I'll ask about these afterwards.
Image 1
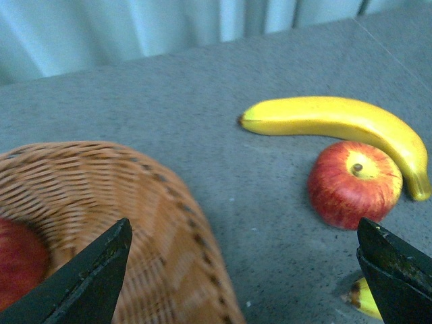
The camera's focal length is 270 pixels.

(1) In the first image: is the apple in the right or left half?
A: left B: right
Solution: B: right
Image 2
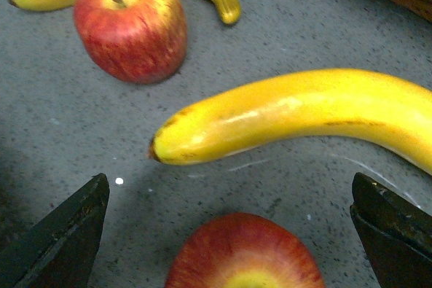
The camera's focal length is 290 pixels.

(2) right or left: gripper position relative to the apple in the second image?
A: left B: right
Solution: B: right
